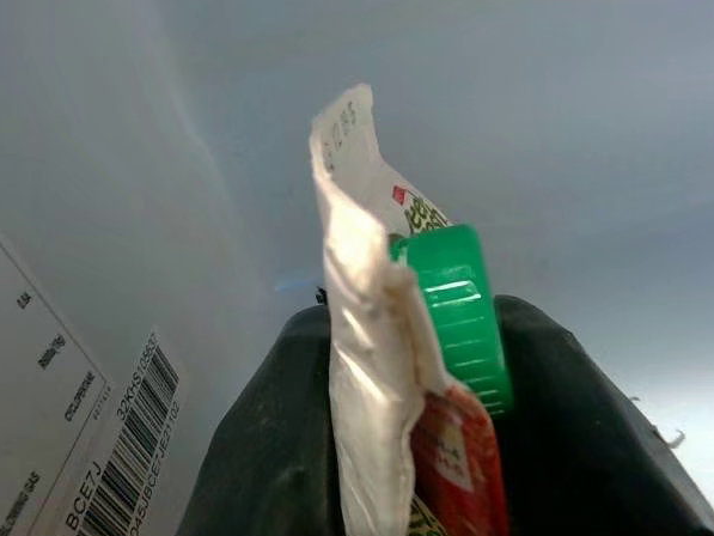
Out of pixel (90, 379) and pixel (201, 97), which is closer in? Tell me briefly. Going with pixel (90, 379).
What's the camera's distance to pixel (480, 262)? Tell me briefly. Pixel (480, 262) sits about 2.6 inches away.
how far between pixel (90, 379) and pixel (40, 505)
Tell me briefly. That's roughly 0.8 inches.
